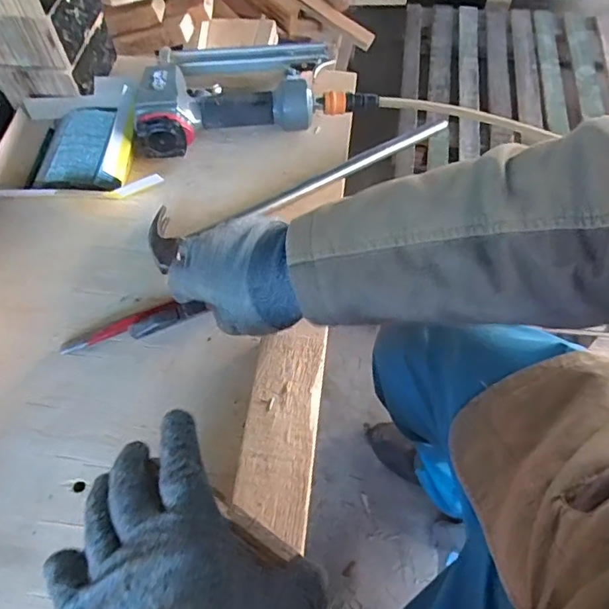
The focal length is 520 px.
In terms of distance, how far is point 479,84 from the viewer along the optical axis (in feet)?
4.59

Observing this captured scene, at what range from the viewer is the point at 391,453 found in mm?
977

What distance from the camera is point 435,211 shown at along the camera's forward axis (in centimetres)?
33.7

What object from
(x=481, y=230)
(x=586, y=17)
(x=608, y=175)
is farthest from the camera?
(x=586, y=17)

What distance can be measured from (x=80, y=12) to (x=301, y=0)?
0.86 metres

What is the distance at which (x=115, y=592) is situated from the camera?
25.6 cm

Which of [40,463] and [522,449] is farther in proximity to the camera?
[522,449]

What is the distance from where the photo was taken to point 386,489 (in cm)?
98.4

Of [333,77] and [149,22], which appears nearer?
[333,77]

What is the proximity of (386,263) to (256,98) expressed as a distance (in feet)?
1.07

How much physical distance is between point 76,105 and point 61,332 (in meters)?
0.30

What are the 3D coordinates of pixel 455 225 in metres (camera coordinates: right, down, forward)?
(0.095, -0.050, 0.330)

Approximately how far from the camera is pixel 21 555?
0.40 meters

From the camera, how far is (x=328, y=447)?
1.02 m

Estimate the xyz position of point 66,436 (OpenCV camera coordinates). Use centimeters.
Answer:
(-20.1, 11.2, 44.2)

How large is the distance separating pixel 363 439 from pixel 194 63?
0.73m

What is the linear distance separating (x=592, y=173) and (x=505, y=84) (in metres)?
1.33

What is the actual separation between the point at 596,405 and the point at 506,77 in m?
1.25

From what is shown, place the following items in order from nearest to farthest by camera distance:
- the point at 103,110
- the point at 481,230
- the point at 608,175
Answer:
the point at 608,175 < the point at 481,230 < the point at 103,110

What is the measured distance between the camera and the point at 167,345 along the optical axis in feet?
1.58

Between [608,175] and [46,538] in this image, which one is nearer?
[608,175]

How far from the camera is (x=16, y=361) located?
0.48 meters

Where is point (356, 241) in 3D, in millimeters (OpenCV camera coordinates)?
(35, -43, 353)
